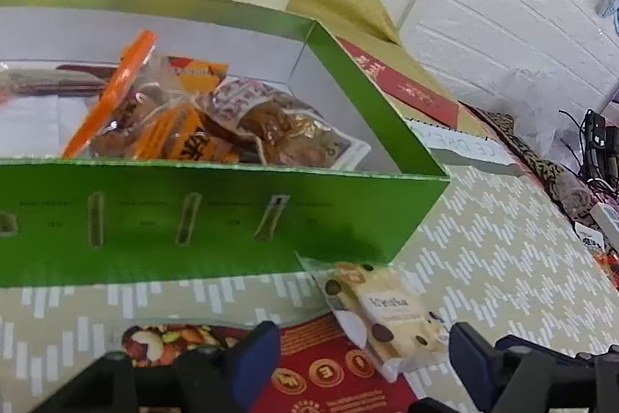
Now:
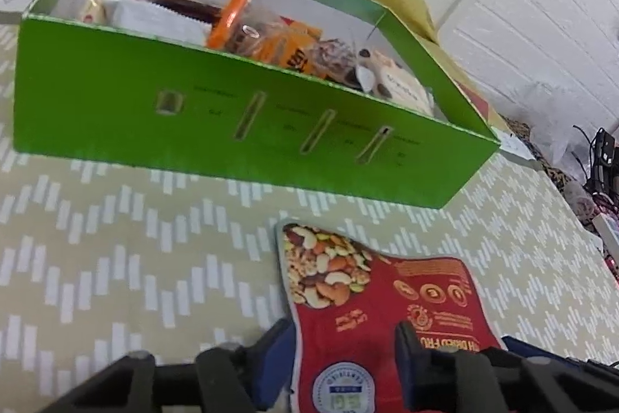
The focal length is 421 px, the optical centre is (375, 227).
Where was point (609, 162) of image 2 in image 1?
[601, 144]
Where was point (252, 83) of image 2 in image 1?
[86, 185]
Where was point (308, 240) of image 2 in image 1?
hidden
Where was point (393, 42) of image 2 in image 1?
[326, 61]
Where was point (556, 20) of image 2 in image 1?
[527, 1]
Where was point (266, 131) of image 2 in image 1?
[124, 231]
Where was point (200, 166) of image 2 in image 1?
[73, 275]
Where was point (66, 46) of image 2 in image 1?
out of view
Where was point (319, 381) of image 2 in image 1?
out of view
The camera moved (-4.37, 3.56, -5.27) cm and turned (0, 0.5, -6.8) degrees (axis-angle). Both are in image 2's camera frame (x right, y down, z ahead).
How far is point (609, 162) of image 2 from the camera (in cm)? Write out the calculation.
In image 1: (601, 144)
Lens distortion: too large to triangulate
Depth ≈ 103.8 cm
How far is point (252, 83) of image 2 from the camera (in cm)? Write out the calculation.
In image 1: (86, 185)
Lens distortion: too large to triangulate
Depth ≈ 16.5 cm
